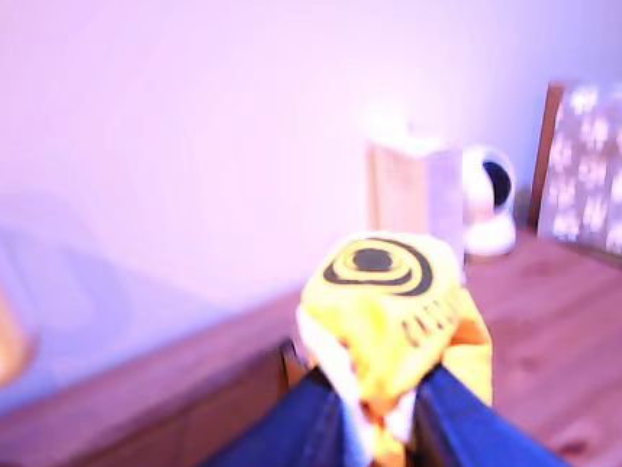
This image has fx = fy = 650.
camera-to-pixel (29, 438) distance (cm):
52.7
pixel (60, 408) distance to camera (cm):
55.6
pixel (529, 428) or pixel (370, 224) in front:
pixel (529, 428)
pixel (540, 267) camera depth (cm):
64.3
depth at pixel (31, 148) (cm):
52.1
